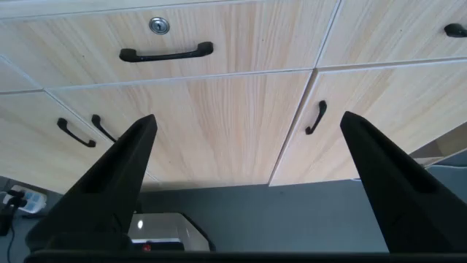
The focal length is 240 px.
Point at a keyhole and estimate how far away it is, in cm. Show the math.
Pixel: (158, 26)
Opposite edges: (149, 25), (169, 25)
Size in the image = 169 − 149 = 20 px
Real size ≈ 2.5 cm
Distance = focal length × real size / size in the image = 240 × 2.5 / 20 = 30.0 cm
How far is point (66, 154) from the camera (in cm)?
67.2
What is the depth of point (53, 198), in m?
1.068
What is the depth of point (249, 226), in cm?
103.6
